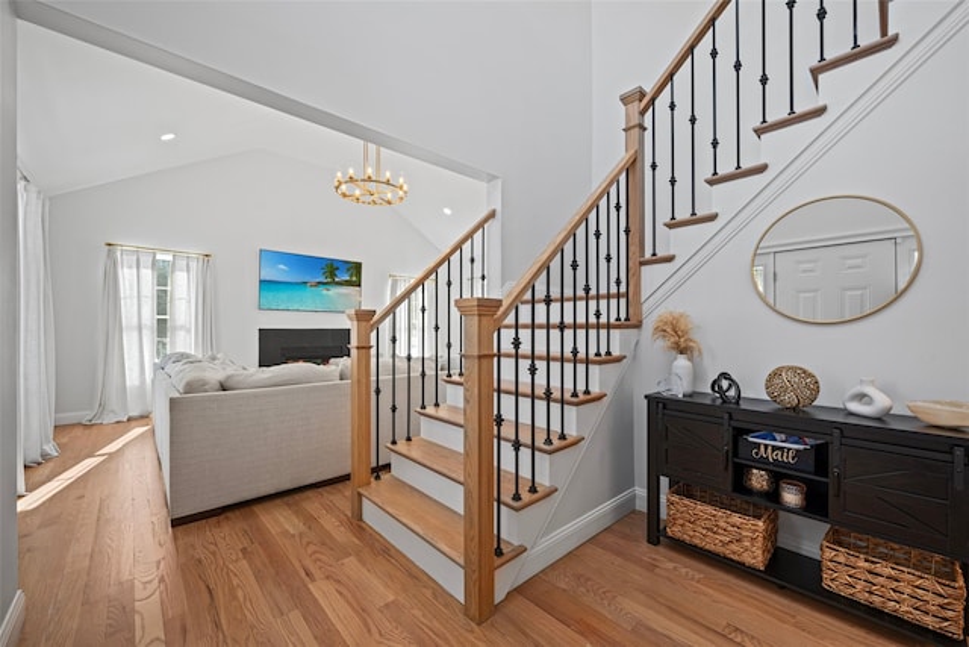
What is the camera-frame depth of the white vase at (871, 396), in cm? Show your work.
Edges: (854, 386), (884, 416)
True size across the view ≈ 16.8 cm
Size in pixels = √((884 - 854)² + (416 - 386)²) = 42 px
Focal length ≈ 410 px
Distance from the camera = focal length · true size / size in pixels = 410 · 16.8 / 42 = 164.0 cm
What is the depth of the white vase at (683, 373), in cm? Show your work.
Edges: (683, 354), (679, 396)
True size across the view ≈ 22.1 cm
Size in pixels = √((683 - 679)² + (396 - 354)²) = 42 px
Distance from the camera = focal length · true size / size in pixels = 410 · 22.1 / 42 = 215.7 cm
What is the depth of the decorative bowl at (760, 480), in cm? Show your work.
Edges: (743, 480), (773, 480)
True size across the view ≈ 13.6 cm
Size in pixels = 773 - 743 = 30 px
Distance from the camera = focal length · true size / size in pixels = 410 · 13.6 / 30 = 185.9 cm
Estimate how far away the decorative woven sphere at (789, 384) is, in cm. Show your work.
Edges: (764, 387), (820, 387)
True size across the view ≈ 24.3 cm
Size in pixels = 820 - 764 = 56 px
Distance from the camera = focal length · true size / size in pixels = 410 · 24.3 / 56 = 177.9 cm
